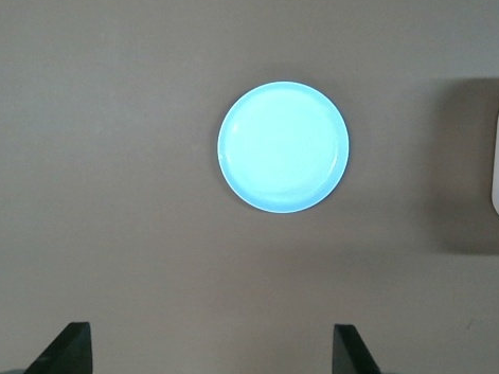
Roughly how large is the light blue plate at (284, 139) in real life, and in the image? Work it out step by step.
True size ≈ 18.7 cm
Opposite edges: (237, 193), (329, 100)
Apparent size = sqrt((329 - 237)^2 + (193 - 100)^2) = 131 px
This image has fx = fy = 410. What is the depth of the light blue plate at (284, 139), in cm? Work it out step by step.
Depth = focal length * true size / apparent size = 410 * 18.7 / 131 = 58.5 cm
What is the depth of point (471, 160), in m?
0.598
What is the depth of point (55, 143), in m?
0.612
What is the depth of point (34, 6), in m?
0.591
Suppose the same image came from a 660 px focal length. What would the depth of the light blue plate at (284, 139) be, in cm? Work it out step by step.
Depth = focal length * true size / apparent size = 660 * 18.7 / 131 = 94.2 cm
